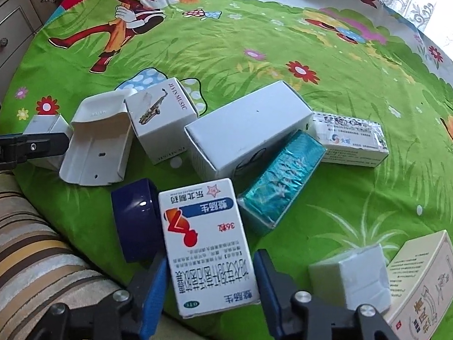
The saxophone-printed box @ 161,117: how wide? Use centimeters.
Best guess: 4.1 cm.
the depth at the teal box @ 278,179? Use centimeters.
The teal box @ 278,179 sits about 12.9 cm away.
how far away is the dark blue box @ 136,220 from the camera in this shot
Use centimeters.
The dark blue box @ 136,220 sits about 12.9 cm away.
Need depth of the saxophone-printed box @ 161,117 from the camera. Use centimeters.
Approximately 13.2 cm.
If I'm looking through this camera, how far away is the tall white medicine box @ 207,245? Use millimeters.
Estimated at 109 mm.
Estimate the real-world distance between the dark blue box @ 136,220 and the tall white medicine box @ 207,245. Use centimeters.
My estimate is 4.8 cm.
